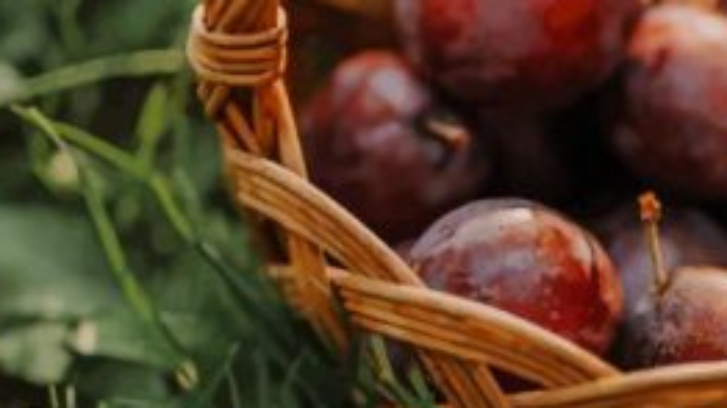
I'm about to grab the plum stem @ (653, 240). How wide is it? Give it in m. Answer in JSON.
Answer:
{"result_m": 0.003}
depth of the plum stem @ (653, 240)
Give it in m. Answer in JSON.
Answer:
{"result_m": 0.521}
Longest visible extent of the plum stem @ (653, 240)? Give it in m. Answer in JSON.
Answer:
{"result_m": 0.019}
